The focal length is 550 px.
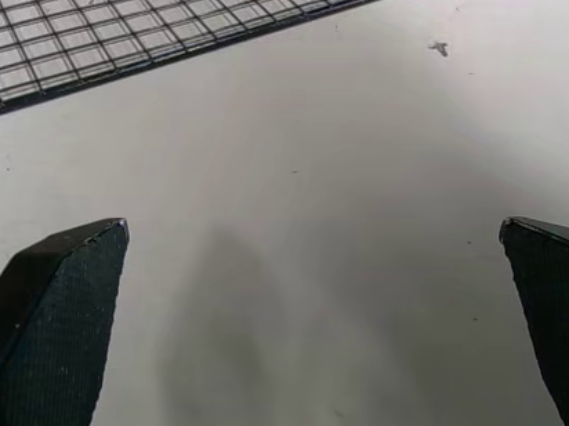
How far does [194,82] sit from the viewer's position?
176 mm

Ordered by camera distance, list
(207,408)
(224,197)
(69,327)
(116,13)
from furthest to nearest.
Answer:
(116,13)
(224,197)
(207,408)
(69,327)

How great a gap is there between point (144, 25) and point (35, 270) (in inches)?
5.63

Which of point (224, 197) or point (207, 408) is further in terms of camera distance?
point (224, 197)

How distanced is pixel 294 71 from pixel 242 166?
0.048 metres

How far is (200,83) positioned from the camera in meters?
0.176

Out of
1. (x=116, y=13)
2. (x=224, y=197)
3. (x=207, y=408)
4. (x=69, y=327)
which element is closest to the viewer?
(x=69, y=327)

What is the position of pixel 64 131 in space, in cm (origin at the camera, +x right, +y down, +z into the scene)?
(-6.5, -2.4, 15.9)

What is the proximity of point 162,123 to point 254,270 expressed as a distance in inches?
2.35

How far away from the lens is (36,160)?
0.151 meters

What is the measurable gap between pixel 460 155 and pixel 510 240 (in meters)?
0.064

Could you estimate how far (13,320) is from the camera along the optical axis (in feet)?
0.209

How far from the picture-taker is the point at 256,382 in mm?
115

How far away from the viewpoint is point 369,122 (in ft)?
0.549

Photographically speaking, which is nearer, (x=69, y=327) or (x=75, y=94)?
(x=69, y=327)

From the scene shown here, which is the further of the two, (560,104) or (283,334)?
(560,104)

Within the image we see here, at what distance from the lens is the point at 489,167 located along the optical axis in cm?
15.8

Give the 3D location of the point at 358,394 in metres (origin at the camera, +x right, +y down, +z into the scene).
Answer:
(0.015, 0.038, 0.115)

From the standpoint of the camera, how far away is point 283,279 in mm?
130

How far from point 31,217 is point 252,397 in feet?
0.242

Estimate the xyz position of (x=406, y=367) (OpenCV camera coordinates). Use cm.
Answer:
(2.6, 3.3, 11.7)

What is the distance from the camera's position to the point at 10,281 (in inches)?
2.79

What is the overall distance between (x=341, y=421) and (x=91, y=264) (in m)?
0.060
